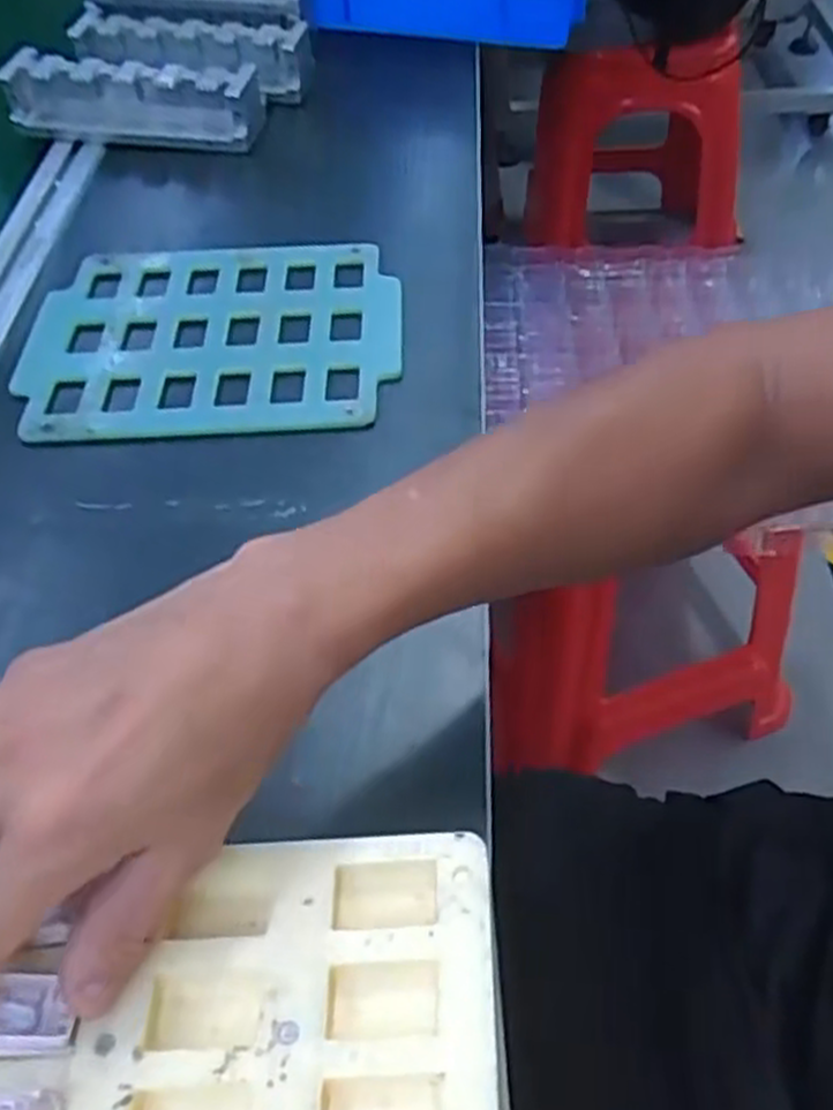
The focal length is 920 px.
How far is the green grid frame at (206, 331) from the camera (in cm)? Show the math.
Opposite edges: (20, 352), (403, 333)
Actual span ≈ 23.7 cm
Span in the image = √((403 - 20)² + (352 - 333)²) = 383 px
Depth = focal length · actual span / span in the image = 920 · 23.7 / 383 = 56.9 cm
